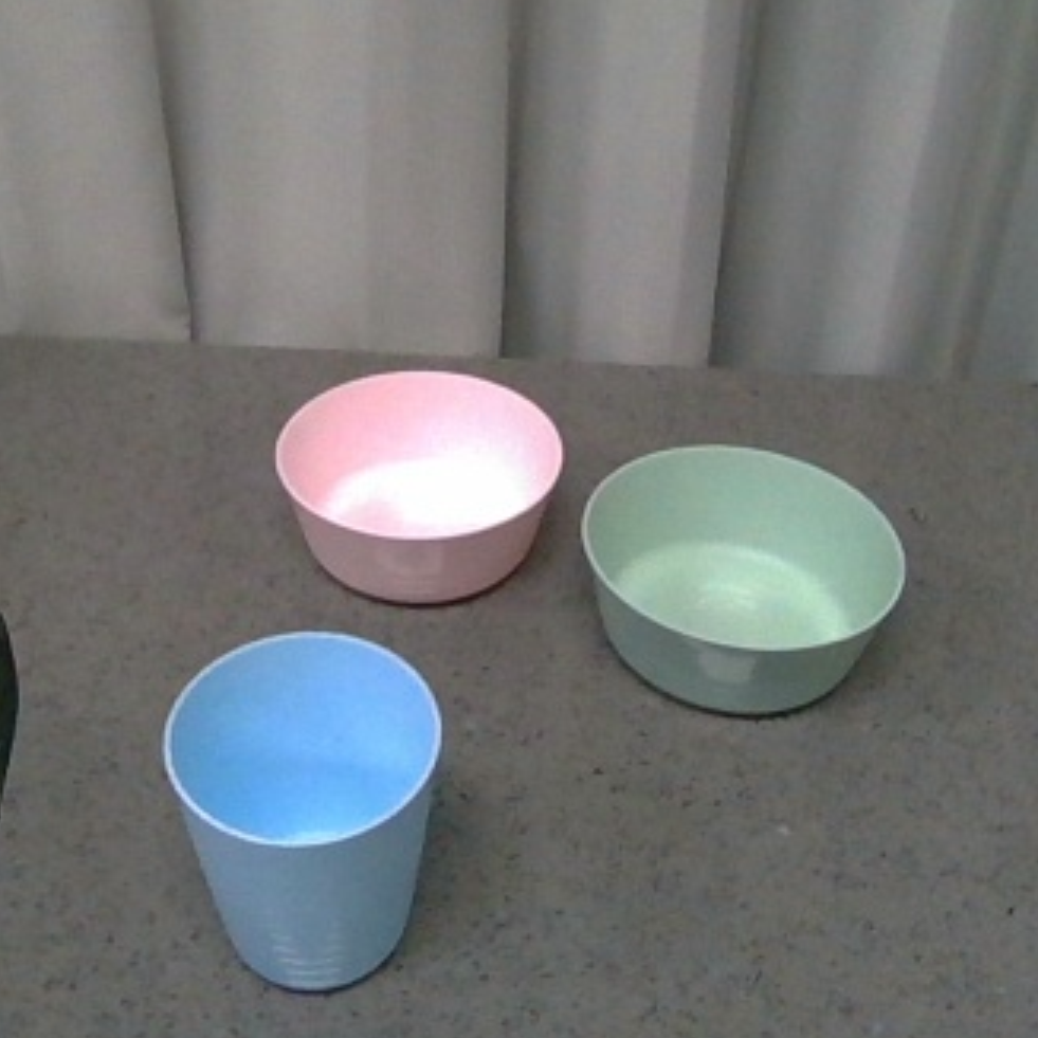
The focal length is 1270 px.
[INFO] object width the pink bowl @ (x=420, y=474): 112mm.
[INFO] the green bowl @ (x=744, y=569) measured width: 117mm.
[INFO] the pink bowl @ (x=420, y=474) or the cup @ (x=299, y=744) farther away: The pink bowl.
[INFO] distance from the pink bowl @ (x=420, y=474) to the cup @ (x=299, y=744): 203mm.
